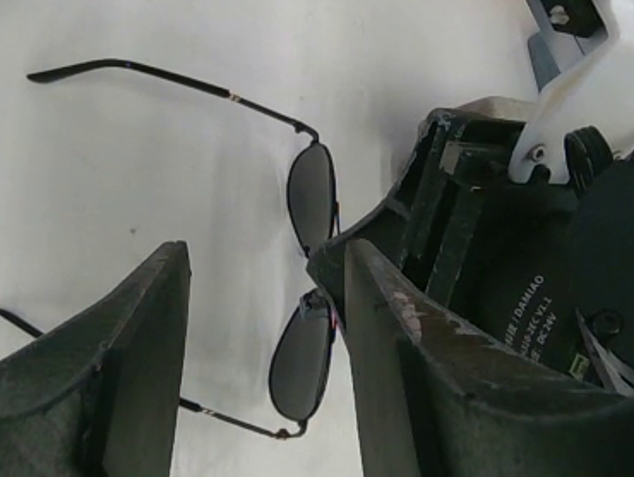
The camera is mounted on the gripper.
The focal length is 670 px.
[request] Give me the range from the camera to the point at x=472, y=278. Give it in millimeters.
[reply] approx. 210 mm
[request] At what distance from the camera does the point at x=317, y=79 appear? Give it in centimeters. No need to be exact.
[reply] approx. 39 cm
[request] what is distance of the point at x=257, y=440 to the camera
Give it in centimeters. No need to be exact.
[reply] approx. 34 cm
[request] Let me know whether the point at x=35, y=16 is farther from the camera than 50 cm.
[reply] no
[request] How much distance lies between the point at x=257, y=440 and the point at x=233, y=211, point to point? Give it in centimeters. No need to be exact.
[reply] approx. 12 cm
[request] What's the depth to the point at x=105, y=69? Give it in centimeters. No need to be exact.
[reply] approx. 33 cm
